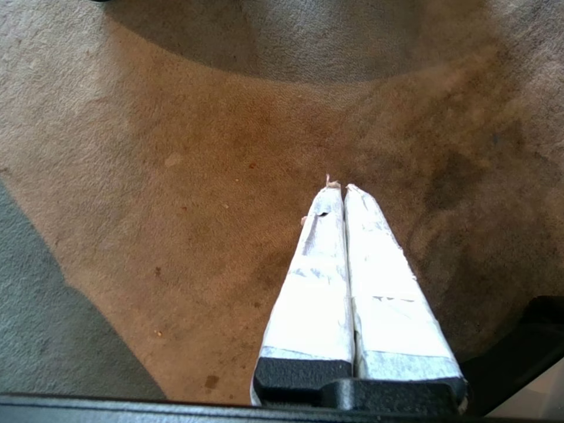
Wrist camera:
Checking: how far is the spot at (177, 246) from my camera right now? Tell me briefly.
It's roughly 602 mm from the lens.
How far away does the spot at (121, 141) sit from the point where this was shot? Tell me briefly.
613 mm, roughly.
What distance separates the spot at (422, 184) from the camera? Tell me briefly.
Approximately 571 mm.
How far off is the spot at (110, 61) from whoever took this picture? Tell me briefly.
Somewhere near 619 mm.
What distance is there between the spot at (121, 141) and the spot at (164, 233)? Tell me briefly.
~160 mm
